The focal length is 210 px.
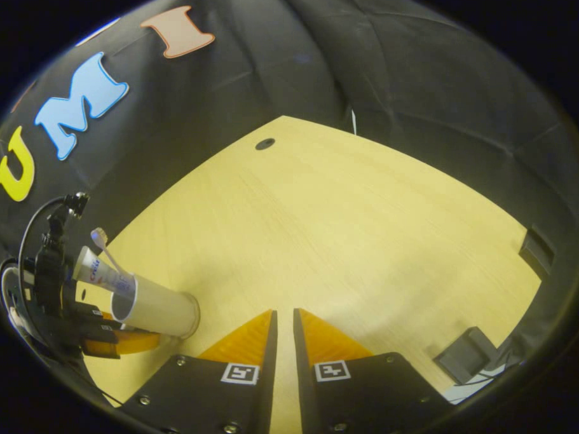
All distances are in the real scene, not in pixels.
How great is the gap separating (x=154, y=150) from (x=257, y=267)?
1.600 ft

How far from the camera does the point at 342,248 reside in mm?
244

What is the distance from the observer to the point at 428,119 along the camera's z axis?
0.311 metres

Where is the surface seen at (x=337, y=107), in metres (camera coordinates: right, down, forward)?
(0.160, -0.412, 0.576)

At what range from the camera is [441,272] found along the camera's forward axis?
0.574 ft

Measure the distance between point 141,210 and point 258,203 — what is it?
0.467 meters

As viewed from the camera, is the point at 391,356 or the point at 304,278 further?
the point at 304,278

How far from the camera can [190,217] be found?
0.407 meters

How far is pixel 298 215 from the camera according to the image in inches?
12.00

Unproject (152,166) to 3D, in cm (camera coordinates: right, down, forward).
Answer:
(-39.8, -17.2, 48.5)

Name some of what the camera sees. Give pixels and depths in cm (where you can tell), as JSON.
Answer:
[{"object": "cup", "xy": [159, 308], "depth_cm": 18.3}, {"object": "desk", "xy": [333, 219], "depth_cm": 27.6}, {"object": "toothbrush", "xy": [103, 248]}, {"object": "toothpaste", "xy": [98, 273]}]

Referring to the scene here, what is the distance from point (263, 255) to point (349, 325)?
0.156 metres

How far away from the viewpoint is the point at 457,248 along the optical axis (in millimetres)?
182

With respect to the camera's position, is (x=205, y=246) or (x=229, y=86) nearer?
(x=205, y=246)

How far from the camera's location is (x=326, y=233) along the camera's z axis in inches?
10.46

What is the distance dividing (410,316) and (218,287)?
253 mm

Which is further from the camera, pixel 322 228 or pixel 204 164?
pixel 204 164

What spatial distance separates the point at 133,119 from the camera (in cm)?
36.5
